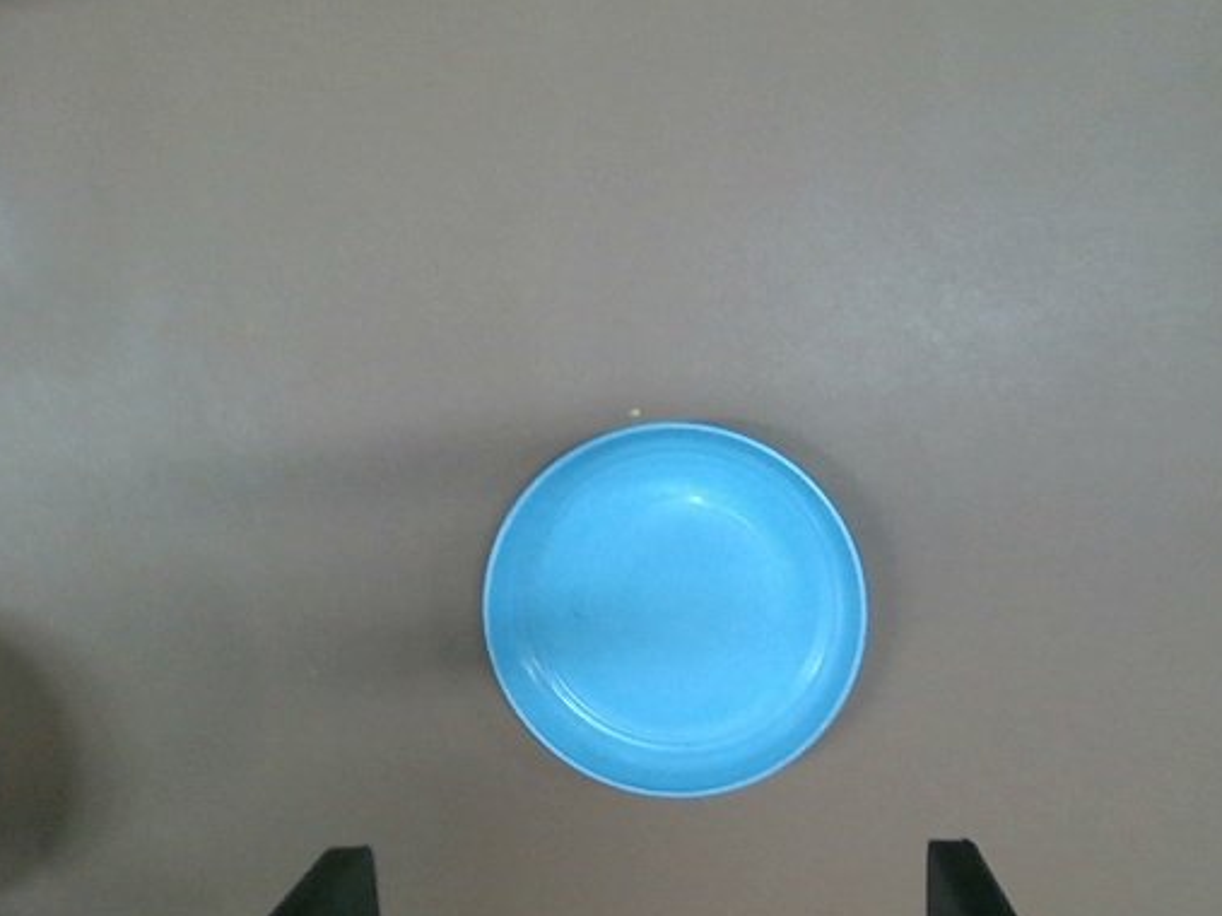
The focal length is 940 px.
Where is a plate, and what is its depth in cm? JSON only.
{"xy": [678, 611], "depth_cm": 50.1}
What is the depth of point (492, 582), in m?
0.490
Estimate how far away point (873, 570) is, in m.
0.500
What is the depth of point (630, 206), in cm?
47.7
